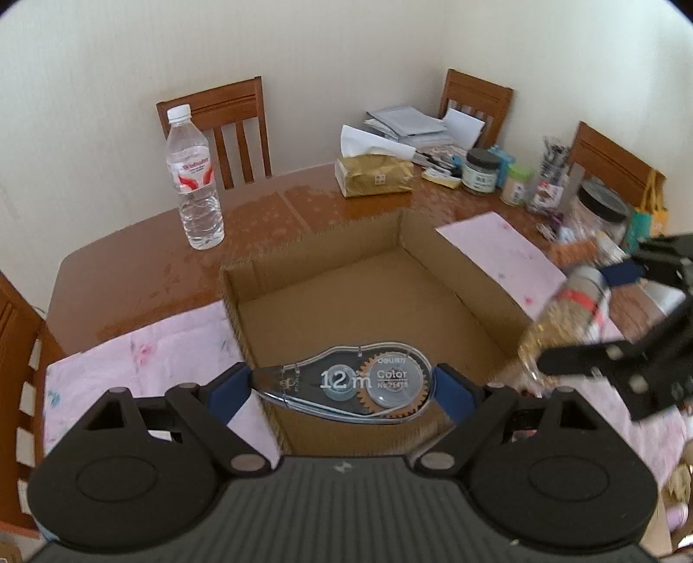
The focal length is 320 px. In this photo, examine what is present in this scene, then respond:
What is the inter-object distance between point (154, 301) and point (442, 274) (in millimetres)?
382

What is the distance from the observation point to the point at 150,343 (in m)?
0.33

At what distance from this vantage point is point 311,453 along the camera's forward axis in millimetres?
250

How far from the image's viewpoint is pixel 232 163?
1.10m

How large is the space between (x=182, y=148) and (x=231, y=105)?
2.549 ft

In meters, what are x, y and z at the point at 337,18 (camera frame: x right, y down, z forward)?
(-0.021, -1.057, 0.922)

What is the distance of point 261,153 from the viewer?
3.706 feet

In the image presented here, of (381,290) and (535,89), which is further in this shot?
(535,89)

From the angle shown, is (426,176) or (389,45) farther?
(389,45)

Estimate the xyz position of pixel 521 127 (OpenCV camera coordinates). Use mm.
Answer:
(728, -669, 1046)

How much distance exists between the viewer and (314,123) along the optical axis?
1.21 metres

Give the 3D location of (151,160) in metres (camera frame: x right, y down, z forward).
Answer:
(-0.705, -0.479, 0.966)

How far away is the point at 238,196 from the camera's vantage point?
22.52 inches

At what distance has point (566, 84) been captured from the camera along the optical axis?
0.78m

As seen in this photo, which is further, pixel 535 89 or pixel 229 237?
pixel 535 89

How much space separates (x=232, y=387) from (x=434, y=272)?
32.1 cm

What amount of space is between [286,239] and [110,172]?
0.94m

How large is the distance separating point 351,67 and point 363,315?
3.957 ft

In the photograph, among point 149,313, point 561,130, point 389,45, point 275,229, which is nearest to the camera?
point 149,313

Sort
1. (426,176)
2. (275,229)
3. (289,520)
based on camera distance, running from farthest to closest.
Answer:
(426,176), (275,229), (289,520)

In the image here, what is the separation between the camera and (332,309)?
36.5 centimetres

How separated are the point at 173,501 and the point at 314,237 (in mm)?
338

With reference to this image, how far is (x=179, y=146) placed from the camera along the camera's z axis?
13.81 inches
